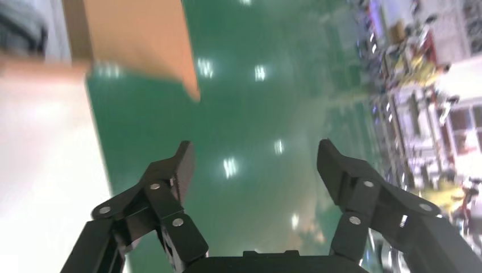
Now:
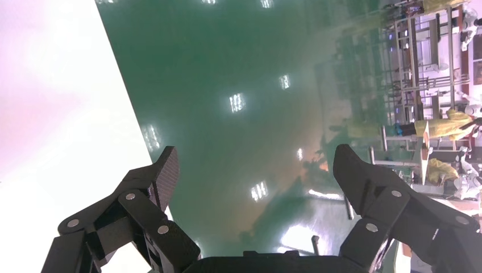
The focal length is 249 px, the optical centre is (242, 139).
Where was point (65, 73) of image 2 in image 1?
[67, 237]
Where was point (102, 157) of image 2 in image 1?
out of view
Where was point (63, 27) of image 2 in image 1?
[72, 192]
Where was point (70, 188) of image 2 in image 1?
out of view
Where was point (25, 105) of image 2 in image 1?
out of view
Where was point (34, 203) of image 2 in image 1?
out of view
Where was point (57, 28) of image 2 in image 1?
[66, 195]
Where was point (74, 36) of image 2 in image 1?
[81, 197]
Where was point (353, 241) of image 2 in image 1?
on the gripper
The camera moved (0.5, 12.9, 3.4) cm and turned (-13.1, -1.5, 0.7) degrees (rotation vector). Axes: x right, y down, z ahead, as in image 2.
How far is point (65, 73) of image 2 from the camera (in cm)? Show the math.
Same point in image 1: (67, 237)
Lens distortion: small
Corrected for the turn = (67, 237) rotated by (13.1, 1.5, -0.7) degrees = (87, 176)
Shift in y = 176 - 73 = 103 px
Pixels from centre = 176 - 139 = 37 px
Depth = (focal length × move down - pixels from centre × move ahead) / shift = (249 × 12.9 - 37 × 3.4) / 103 = (3212.1 - 125.8) / 103 = 3086.3 / 103 = 30.0 cm
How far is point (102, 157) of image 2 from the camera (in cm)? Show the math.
Same point in image 1: out of view, so can't triangulate
Estimated depth ≈ 32.2 cm
